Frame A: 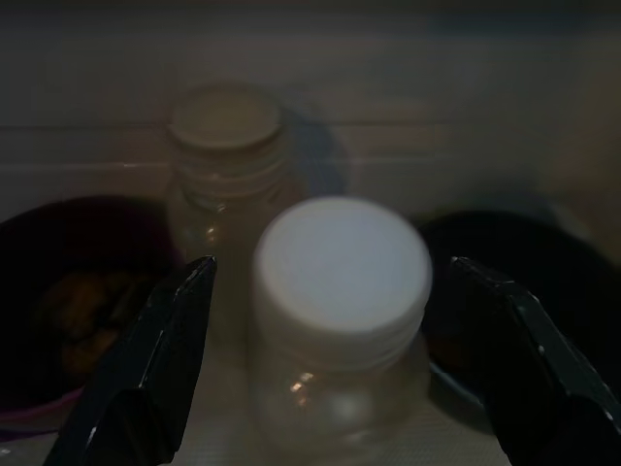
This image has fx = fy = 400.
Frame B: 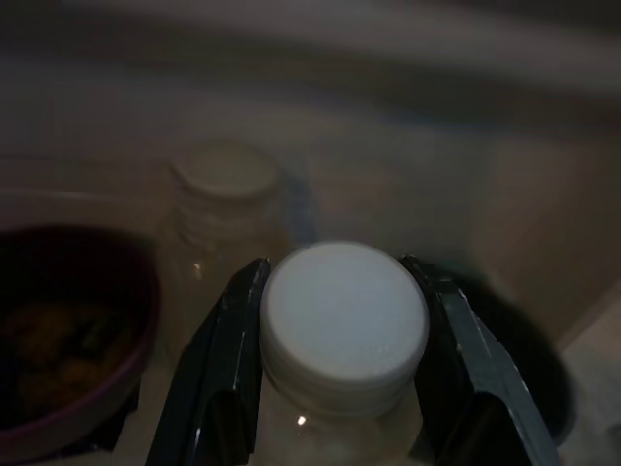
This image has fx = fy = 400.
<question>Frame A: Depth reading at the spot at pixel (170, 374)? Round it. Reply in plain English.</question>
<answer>Along the camera's viewing axis, the spot at pixel (170, 374) is 7 cm out.</answer>
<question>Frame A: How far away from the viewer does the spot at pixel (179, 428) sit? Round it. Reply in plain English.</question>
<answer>The spot at pixel (179, 428) sits 7 cm from the camera.</answer>
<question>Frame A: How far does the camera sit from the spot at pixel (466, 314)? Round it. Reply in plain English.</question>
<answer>The picture puts the spot at pixel (466, 314) at a depth of 9 cm.</answer>
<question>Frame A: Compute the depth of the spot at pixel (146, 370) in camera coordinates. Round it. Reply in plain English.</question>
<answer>The picture puts the spot at pixel (146, 370) at a depth of 6 cm.</answer>
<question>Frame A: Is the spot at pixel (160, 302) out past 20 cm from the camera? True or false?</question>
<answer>false</answer>
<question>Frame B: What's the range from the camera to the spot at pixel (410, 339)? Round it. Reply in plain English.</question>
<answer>From where the picture was taken, the spot at pixel (410, 339) is about 8 cm away.</answer>
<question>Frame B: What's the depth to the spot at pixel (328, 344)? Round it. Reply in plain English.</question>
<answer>The spot at pixel (328, 344) appears at a camera distance of 7 cm.</answer>
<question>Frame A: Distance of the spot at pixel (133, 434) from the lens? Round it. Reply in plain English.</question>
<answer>The camera sees the spot at pixel (133, 434) at a depth of 6 cm.</answer>
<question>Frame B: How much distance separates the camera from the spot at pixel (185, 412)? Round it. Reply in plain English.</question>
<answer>By my estimate, the spot at pixel (185, 412) is 6 cm from the camera.</answer>
